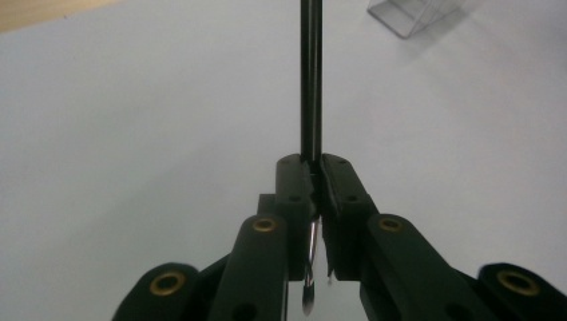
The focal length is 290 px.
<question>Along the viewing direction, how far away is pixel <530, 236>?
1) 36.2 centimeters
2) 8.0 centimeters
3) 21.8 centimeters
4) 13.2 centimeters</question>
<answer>3) 21.8 centimeters</answer>
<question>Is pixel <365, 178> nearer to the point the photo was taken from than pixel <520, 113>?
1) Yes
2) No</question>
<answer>1) Yes</answer>
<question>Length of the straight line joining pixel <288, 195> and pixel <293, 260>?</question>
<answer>1.8 centimeters</answer>
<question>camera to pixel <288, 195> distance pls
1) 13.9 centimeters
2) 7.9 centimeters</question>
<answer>2) 7.9 centimeters</answer>
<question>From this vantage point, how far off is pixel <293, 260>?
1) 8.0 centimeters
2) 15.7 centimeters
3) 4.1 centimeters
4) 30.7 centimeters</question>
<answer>1) 8.0 centimeters</answer>
